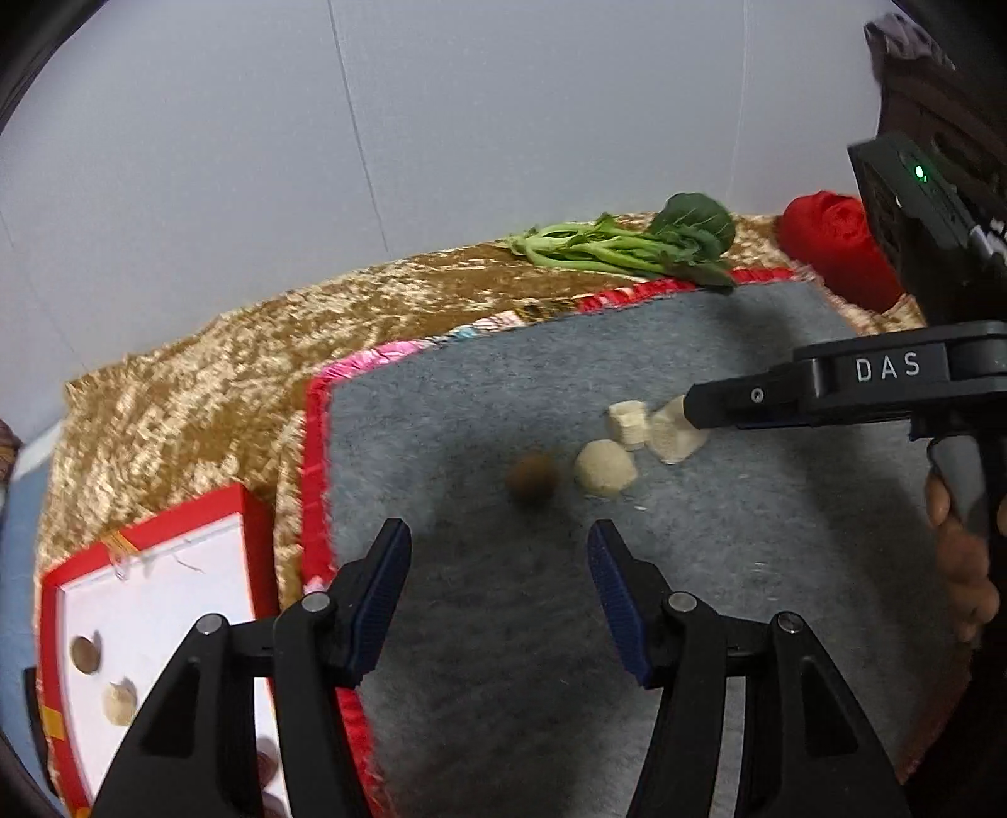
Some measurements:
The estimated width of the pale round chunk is 26 mm.
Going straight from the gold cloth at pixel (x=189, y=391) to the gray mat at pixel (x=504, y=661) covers 284 mm.
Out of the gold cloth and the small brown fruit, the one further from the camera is the gold cloth.
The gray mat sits 129 mm from the camera.
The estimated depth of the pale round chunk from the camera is 164 mm.
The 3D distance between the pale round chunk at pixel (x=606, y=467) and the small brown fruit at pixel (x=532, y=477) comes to 33 mm.
